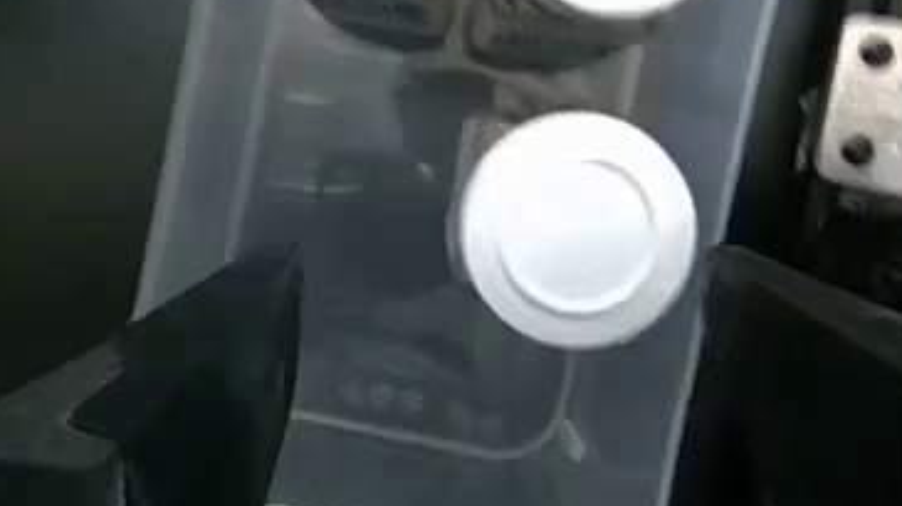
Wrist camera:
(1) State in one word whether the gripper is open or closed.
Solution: Open
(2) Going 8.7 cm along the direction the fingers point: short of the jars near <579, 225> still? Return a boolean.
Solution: False
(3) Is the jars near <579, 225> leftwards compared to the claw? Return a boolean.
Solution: False
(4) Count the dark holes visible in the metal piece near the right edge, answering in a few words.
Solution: Two holes
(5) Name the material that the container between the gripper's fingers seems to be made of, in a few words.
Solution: Translucent plastic
